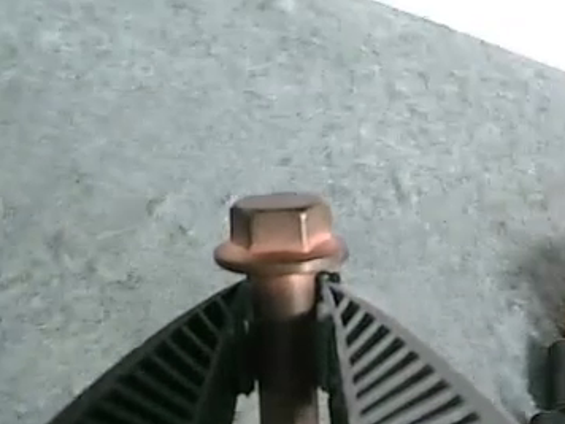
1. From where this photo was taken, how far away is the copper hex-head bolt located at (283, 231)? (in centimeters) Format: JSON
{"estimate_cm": 11}
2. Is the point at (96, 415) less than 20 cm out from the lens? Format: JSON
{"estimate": true}
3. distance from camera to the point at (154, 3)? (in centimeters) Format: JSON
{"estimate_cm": 34}
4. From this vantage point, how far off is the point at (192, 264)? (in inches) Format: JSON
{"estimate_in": 10}
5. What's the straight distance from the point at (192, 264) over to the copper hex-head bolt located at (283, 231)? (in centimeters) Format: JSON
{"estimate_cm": 16}
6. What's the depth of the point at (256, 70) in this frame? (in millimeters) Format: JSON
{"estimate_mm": 349}
